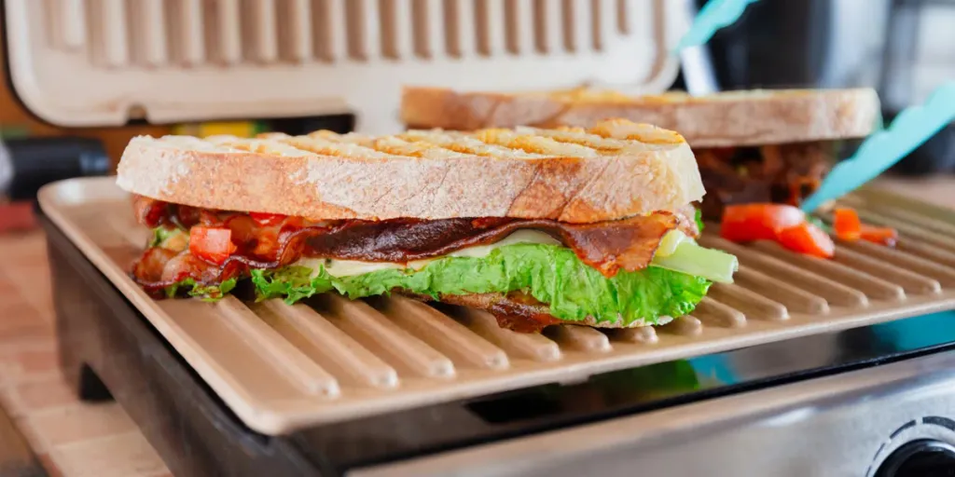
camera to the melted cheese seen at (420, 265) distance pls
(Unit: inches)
13.8 in

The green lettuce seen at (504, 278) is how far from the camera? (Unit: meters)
0.342 m

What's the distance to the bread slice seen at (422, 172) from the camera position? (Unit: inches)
13.3 in

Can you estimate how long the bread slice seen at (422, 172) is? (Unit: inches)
5.4 in

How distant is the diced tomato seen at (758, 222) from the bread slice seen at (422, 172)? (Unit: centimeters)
13.0 cm

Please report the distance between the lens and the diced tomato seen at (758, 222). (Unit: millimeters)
425 mm

